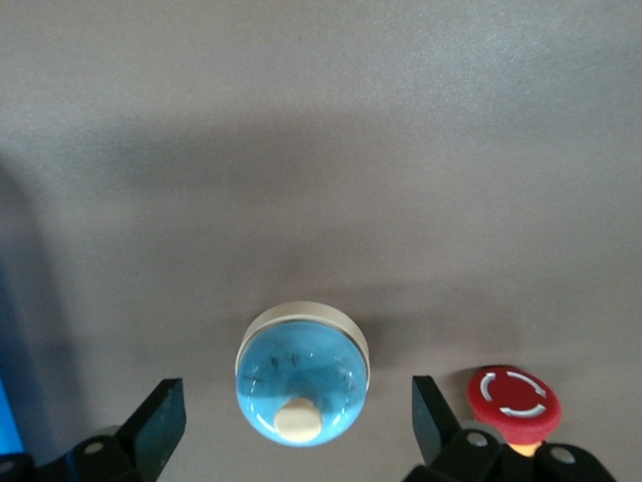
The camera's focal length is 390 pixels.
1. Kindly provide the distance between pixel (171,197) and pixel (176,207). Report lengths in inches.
0.2 inches
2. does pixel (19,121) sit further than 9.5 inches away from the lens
no
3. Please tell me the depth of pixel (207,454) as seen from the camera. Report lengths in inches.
8.5 inches
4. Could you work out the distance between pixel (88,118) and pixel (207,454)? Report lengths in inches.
7.2 inches
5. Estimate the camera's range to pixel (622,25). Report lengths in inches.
5.7 inches
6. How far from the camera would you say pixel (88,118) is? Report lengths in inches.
6.3 inches
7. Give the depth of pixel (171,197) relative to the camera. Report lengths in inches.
6.7 inches
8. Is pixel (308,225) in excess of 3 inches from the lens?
yes
